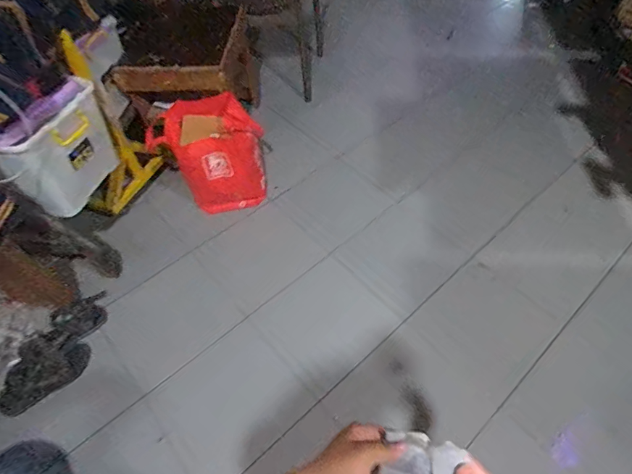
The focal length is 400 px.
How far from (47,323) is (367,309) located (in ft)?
3.99

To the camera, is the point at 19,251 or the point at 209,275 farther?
the point at 209,275

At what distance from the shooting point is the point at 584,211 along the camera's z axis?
170.7 cm

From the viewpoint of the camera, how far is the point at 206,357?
4.921ft

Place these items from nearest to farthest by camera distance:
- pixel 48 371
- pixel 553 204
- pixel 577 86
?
pixel 48 371
pixel 553 204
pixel 577 86

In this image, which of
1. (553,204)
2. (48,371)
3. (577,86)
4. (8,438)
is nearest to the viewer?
(8,438)

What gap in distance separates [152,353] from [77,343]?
0.824 feet

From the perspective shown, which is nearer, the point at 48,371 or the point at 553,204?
the point at 48,371

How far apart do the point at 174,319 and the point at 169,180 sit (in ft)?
2.08

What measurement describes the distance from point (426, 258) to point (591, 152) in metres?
1.06

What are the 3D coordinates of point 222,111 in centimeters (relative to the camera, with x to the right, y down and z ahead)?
(-38.5, -52.1, 173.3)

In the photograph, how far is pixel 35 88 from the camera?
129.3 cm

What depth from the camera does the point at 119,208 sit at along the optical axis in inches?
70.59

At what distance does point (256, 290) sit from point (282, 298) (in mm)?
264

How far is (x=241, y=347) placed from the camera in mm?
1553

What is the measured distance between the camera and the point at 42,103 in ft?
4.26

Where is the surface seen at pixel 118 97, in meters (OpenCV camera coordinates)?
(-0.757, -0.540, 1.649)

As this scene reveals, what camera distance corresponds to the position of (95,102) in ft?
4.94

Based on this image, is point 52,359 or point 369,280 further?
point 369,280

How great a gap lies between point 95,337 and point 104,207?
51.1 cm

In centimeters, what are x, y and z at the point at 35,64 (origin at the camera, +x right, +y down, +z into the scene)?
(-80.0, -49.8, 125.1)

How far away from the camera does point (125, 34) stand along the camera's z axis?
5.824 feet

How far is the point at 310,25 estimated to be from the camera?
226.0 centimetres
